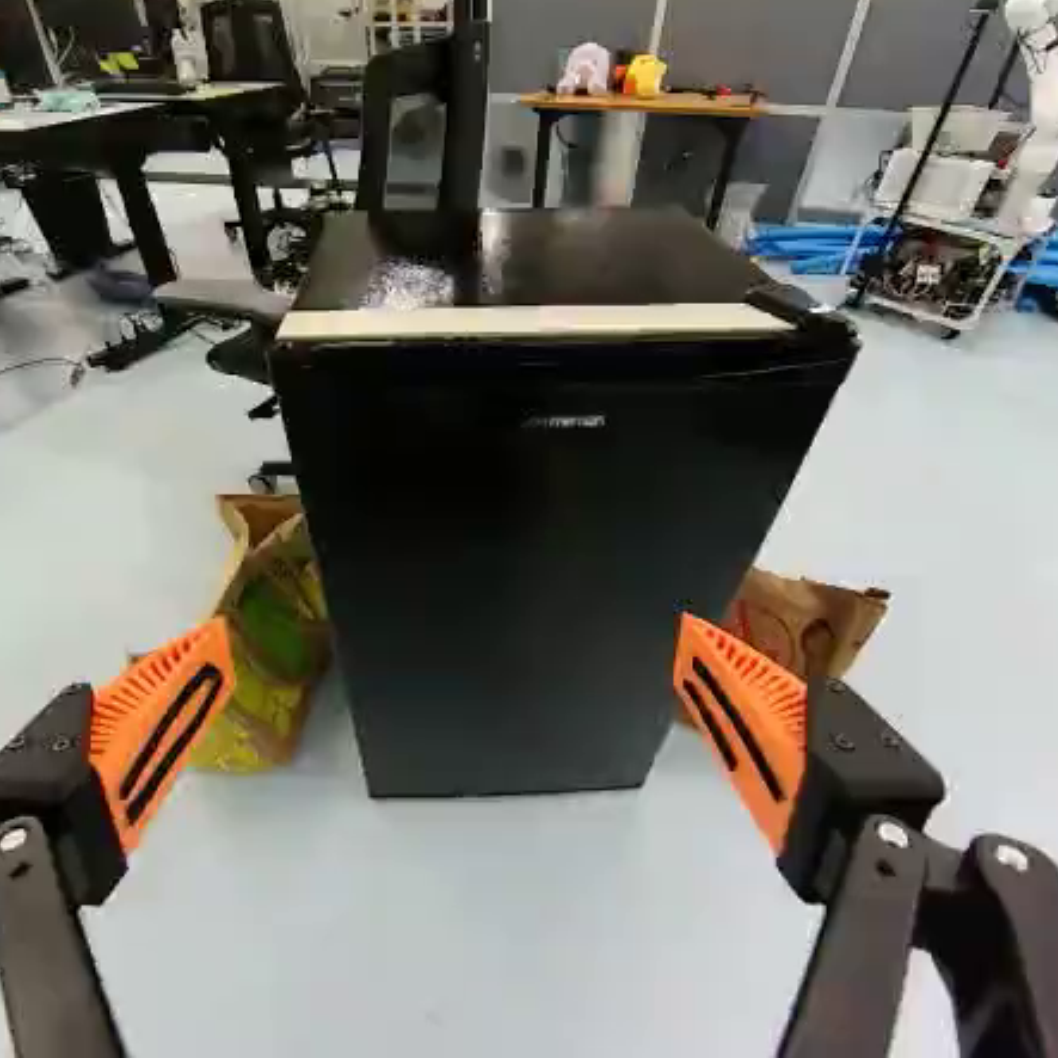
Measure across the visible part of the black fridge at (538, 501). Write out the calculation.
Real size ≈ 45.2 cm
Edges: (304, 506), (784, 497)
Size in the image = √((784 - 304)² + (506 - 497)²) = 480 px
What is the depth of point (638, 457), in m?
0.502
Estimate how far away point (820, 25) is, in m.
2.405
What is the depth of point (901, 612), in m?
1.229
